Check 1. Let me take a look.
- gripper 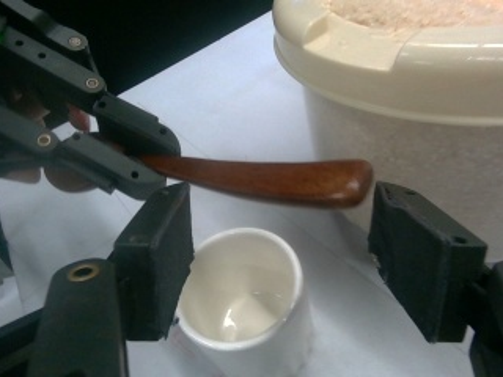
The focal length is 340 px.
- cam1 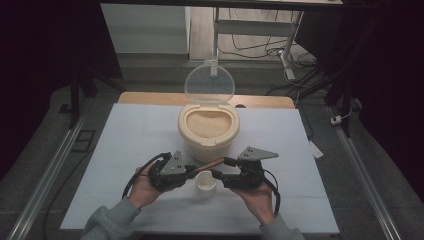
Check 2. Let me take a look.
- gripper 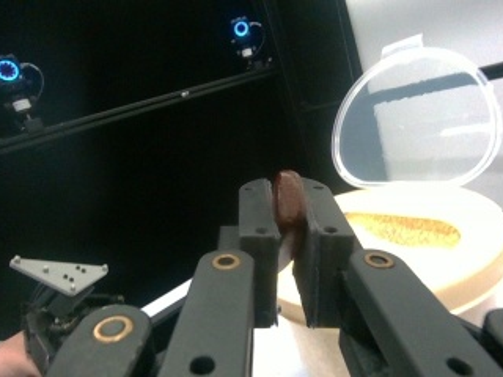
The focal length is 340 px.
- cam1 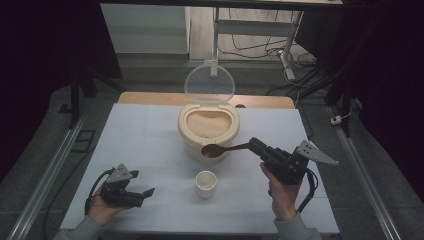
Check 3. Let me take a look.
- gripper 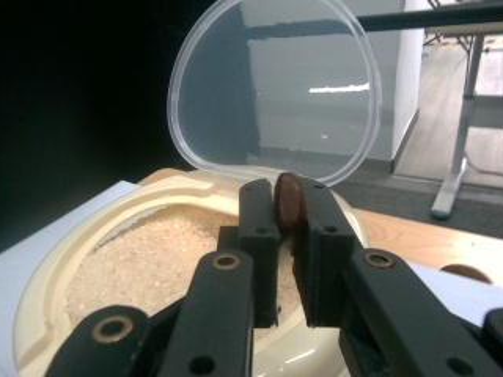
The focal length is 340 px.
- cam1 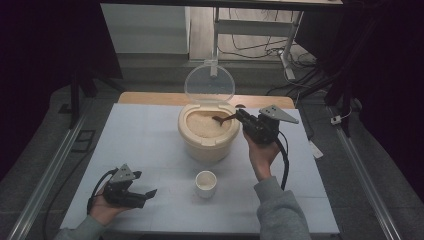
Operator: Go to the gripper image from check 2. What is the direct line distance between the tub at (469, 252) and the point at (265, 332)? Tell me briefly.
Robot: Around 291 mm, point to point.
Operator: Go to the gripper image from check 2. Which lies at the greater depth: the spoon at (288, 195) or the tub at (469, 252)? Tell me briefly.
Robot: It's the tub.
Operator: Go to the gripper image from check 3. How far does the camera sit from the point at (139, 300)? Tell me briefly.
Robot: Estimated at 184 mm.
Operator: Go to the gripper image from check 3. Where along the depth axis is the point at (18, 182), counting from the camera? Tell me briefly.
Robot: 1084 mm from the camera.
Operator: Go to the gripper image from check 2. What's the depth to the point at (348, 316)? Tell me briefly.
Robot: Close to 75 mm.
